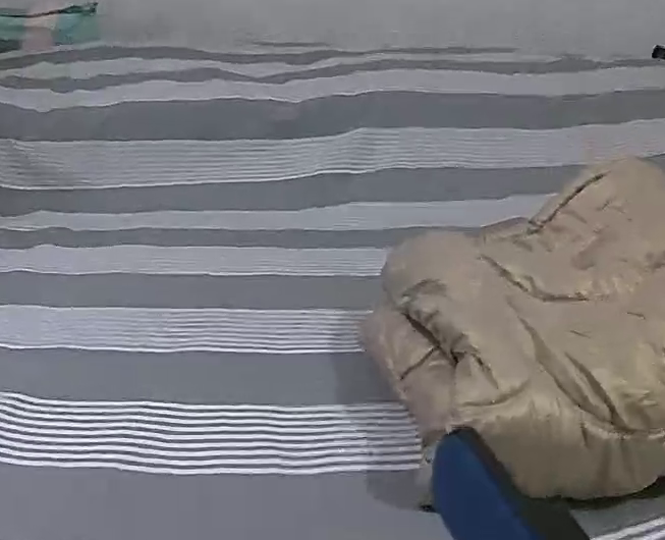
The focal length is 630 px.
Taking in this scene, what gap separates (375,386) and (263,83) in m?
0.807

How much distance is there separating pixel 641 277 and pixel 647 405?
103 mm

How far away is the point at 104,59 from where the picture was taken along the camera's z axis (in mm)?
1246

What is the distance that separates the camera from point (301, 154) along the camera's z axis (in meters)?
1.053

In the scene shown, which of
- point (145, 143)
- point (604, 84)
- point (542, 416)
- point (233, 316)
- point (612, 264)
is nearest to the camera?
point (542, 416)

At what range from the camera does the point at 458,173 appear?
40.82 inches

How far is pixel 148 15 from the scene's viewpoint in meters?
1.535

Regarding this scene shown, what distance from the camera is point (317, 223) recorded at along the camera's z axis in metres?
0.909

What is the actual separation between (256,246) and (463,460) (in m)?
0.713

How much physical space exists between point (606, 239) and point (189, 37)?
140.7cm

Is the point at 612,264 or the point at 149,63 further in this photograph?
the point at 149,63

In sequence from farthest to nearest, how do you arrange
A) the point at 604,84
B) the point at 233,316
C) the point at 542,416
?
the point at 604,84
the point at 233,316
the point at 542,416

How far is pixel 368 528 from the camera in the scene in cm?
35.6

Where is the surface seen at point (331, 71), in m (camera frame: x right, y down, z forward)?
(0.009, -0.394, 1.223)

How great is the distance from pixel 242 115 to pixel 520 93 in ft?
1.812

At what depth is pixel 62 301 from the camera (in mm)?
629

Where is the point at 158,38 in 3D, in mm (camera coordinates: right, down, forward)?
(-447, -625, 1558)

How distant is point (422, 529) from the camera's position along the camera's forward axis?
13.98 inches

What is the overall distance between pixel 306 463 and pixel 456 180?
70.4cm

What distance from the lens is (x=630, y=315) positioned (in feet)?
1.191

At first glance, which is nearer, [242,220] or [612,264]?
[612,264]

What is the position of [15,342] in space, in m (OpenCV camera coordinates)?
(-0.299, 0.072, 0.542)

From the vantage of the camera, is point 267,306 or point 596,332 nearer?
point 596,332
